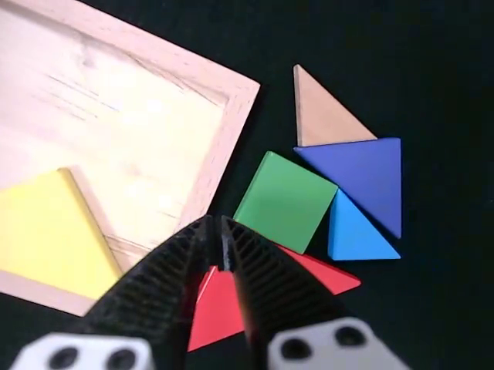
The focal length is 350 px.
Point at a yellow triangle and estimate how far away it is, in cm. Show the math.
Pixel: (46, 235)
Edges: (17, 185), (71, 293)
Size in pixels = √((71 − 17)² + (293 − 185)²) = 121 px
Actual size ≈ 5.1 cm
Depth = focal length × actual size / size in pixels = 350 × 5.1 / 121 = 14.8 cm
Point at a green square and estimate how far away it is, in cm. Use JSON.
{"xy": [285, 202], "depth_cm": 16.0}
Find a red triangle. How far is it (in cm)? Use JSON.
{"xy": [212, 312], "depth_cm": 16.2}
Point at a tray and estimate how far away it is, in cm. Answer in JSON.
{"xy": [229, 146], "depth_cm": 15.5}
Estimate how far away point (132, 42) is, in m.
0.144
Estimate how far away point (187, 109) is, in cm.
15.4
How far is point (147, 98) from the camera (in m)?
0.151
